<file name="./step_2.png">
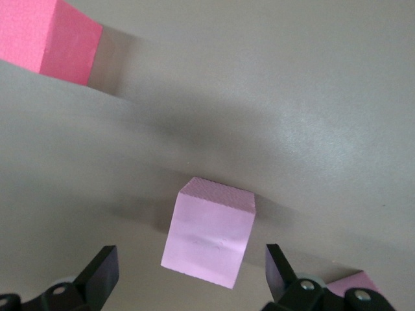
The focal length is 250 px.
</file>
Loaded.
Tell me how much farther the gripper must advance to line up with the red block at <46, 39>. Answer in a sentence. The red block at <46, 39> lies ahead of the gripper tips, along the gripper axis, by 1.8in.
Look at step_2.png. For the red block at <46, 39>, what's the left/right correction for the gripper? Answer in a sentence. The left/right gap between the gripper fingers and the red block at <46, 39> measures 4.5in left.
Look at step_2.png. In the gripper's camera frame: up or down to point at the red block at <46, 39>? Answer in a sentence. To aim directly at the red block at <46, 39>, the end effector must shift, in its own camera frame, up.
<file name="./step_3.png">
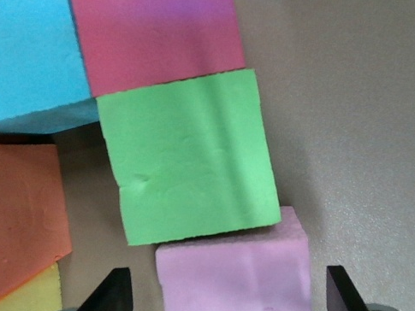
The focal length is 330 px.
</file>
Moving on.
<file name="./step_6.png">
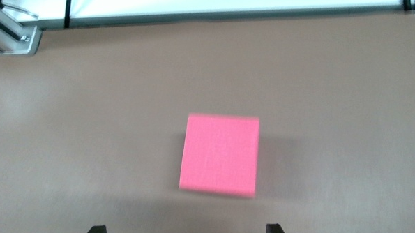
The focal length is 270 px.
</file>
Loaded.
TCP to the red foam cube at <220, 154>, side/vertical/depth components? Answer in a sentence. To land the fingertips on the red foam cube at <220, 154>, translate the gripper 0.9in right, 1.4in up and 2.1in forward.
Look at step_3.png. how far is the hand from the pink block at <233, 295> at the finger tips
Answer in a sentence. The gap from the gripper tips to the pink block at <233, 295> is around 1.6in.
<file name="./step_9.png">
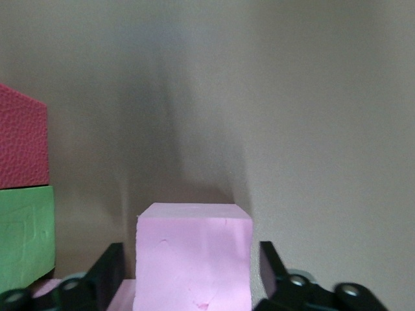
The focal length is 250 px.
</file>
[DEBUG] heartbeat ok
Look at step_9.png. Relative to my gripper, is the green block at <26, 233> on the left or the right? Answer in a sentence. Measured against the claw, the green block at <26, 233> lies left.
